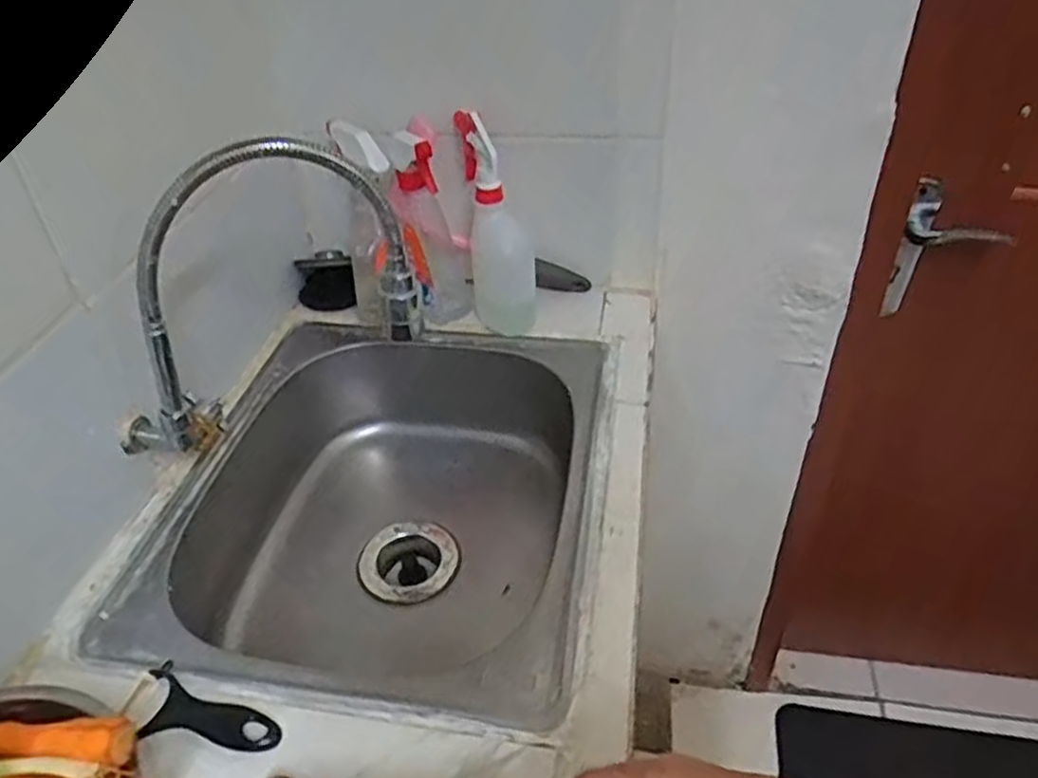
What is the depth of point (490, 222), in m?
0.847
